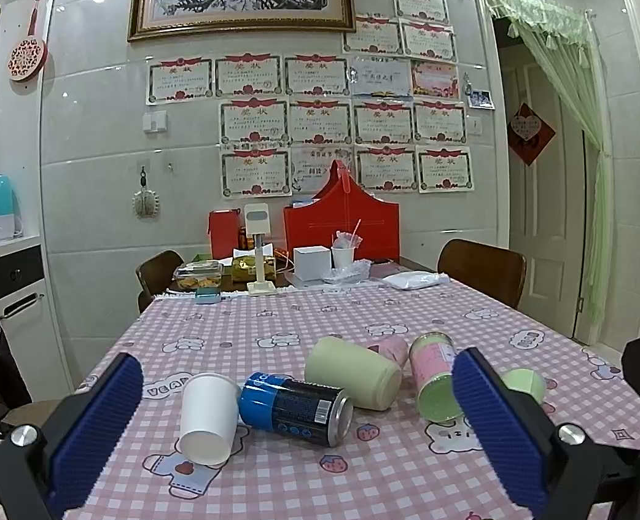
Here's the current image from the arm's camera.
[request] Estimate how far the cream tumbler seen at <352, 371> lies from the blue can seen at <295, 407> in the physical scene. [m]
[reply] That's roughly 0.09 m.
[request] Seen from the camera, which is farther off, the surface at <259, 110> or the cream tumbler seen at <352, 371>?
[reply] Probably the surface at <259, 110>.
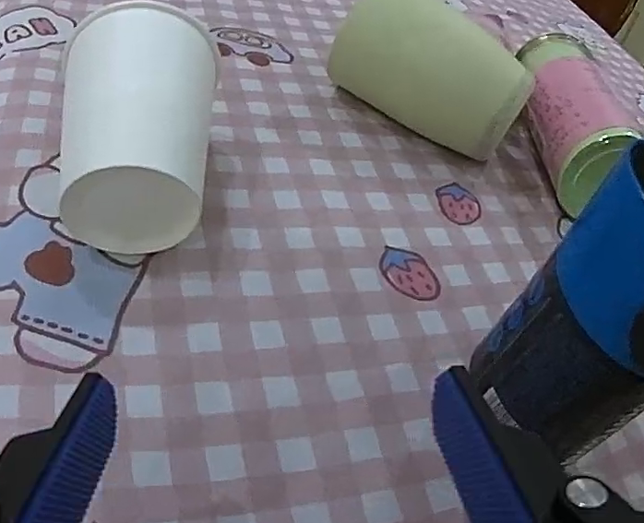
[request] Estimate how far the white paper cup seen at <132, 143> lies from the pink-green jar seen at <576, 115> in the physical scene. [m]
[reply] That's roughly 0.25 m.
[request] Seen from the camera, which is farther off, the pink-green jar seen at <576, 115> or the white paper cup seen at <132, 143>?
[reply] Probably the pink-green jar.
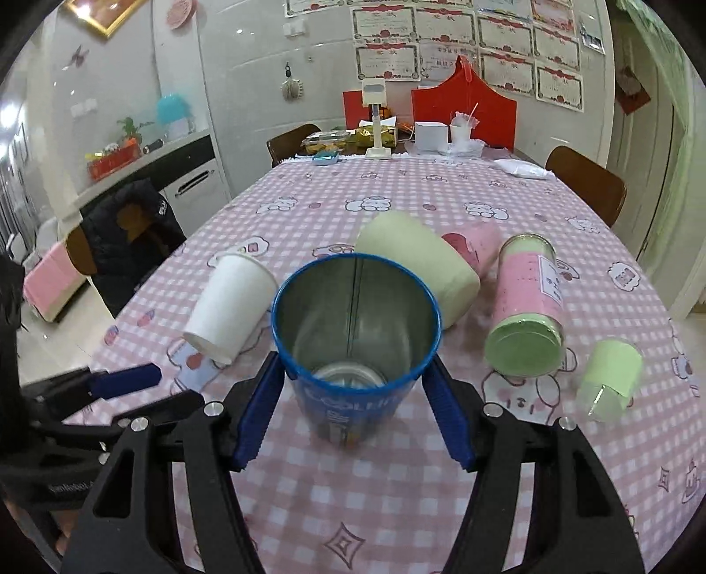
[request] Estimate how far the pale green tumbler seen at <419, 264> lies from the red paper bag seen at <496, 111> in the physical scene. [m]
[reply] That's roughly 0.96 m.
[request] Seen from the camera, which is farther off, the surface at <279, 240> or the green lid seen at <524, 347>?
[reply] Probably the surface at <279, 240>.
